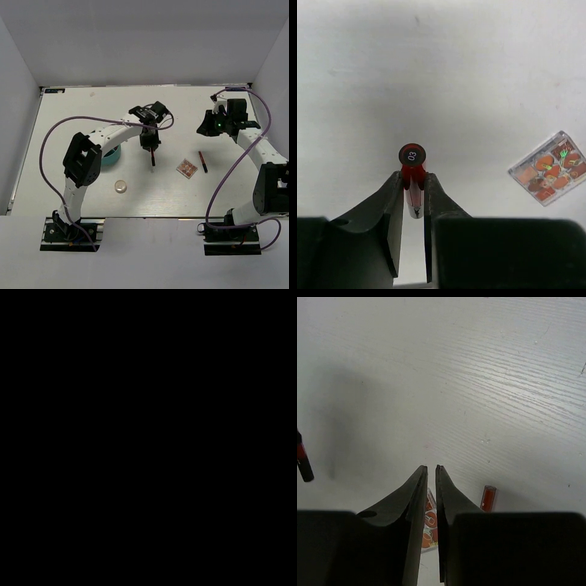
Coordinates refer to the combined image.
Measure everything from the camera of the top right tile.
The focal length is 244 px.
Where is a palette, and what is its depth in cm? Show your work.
Pixel: (551, 176)
Endpoints: (525, 189), (579, 151)
Span in the image = √((579 - 525)² + (189 - 151)²) = 66 px
Actual span ≈ 6.6 cm
Distance from the camera = focal length · actual span / span in the image = 244 · 6.6 / 66 = 24.4 cm
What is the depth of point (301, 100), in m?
0.183
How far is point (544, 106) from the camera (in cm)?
21.2
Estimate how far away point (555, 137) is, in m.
0.231
